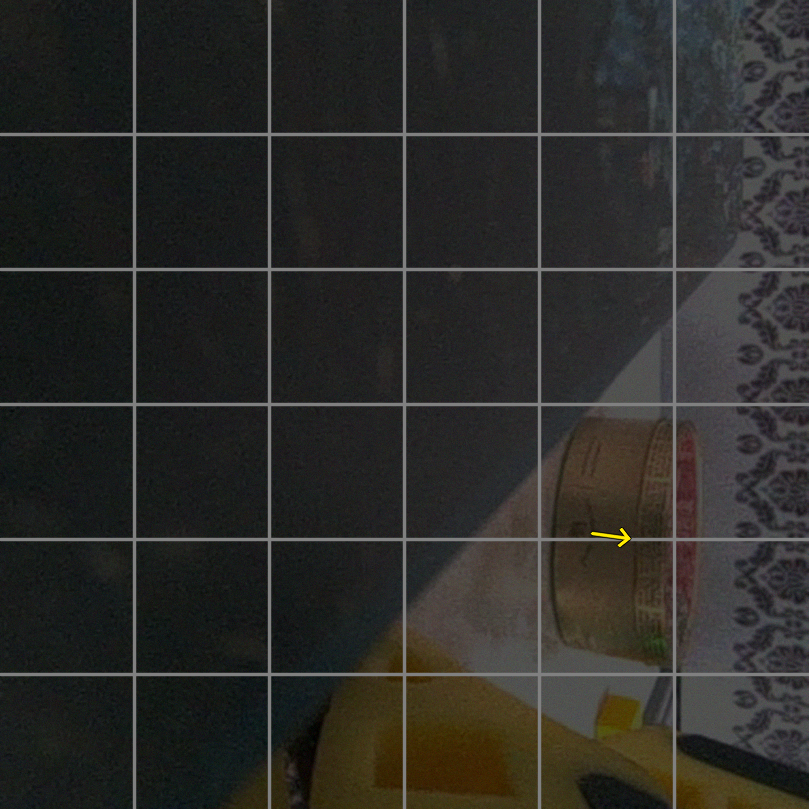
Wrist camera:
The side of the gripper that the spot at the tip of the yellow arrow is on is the right.
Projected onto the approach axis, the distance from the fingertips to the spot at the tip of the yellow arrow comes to 175 millimeters.
